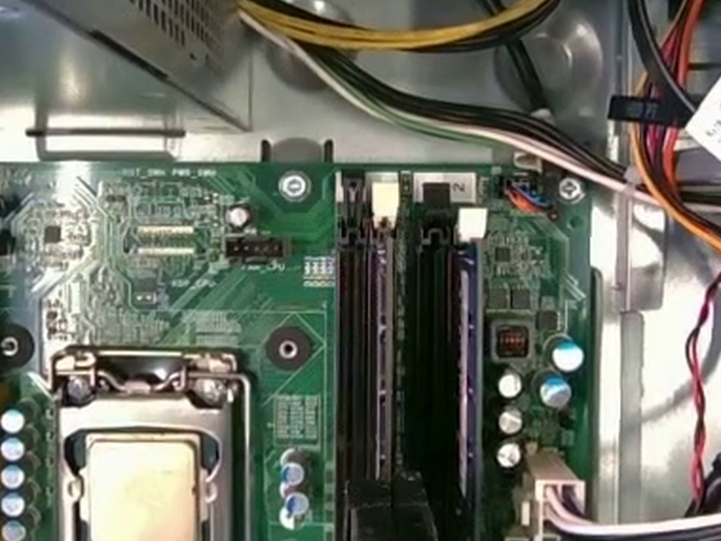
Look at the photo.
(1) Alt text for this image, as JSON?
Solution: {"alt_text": "Top-down view of a green motherboard inside a metal computer case, with coloured cables around it"}
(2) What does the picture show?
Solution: The inside of a metal computer case, with a green motherboard, a processor in its socket, memory slots and bundles of coloured cables.
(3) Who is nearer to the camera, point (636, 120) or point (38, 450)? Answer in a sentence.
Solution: Pretty sure it's point (636, 120).
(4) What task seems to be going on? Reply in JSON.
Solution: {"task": "working on or taking apart an open desktop computer"}
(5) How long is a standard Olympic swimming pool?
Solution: A standard Olympic swimming pool is 50 metres long.
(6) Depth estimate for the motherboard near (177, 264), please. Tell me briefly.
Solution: Somewhere near 200 millimeters.
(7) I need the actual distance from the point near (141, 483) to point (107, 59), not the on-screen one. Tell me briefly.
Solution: Close to 135 millimeters.
